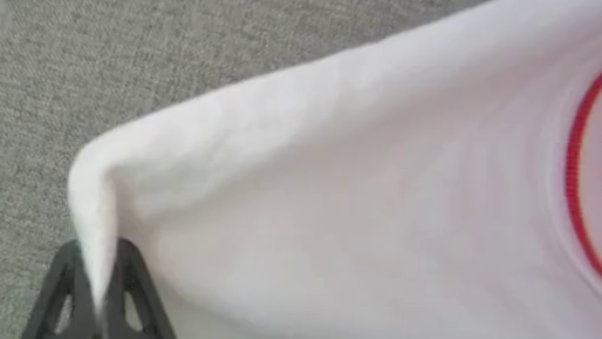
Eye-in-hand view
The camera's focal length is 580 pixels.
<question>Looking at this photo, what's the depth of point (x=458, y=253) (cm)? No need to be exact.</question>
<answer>Depth: 14 centimeters.</answer>
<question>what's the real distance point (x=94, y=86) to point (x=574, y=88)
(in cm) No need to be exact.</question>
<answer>Around 11 centimeters.</answer>
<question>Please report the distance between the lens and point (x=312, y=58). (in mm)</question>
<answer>Somewhere near 143 millimeters.</answer>
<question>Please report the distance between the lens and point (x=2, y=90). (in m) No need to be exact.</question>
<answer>About 0.12 meters.</answer>
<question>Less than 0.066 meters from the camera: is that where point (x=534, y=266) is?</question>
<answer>no</answer>
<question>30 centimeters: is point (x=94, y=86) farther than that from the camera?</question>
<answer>no</answer>
